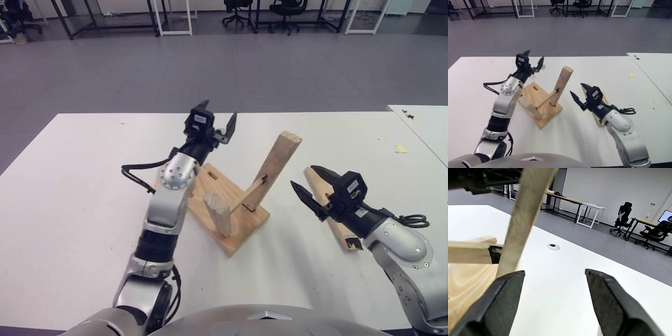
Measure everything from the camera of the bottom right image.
How much distance lies between the tall leg near (527, 213) and the spot at pixel (543, 244), point to point? (in cm) Reply in plain English.
Answer: The Euclidean distance from the tall leg near (527, 213) to the spot at pixel (543, 244) measures 35.1 cm.
ok so the spot at pixel (466, 275) and the tall leg near (527, 213), which one is further away from the camera in this shot
Reply in plain English.
Answer: In this photo, of the spot at pixel (466, 275) and the tall leg near (527, 213), the more distant one is the spot at pixel (466, 275).
Is the camera closer to the spot at pixel (496, 300) than to the spot at pixel (472, 262)? Write 1 for yes and 0 for no.
Answer: 1
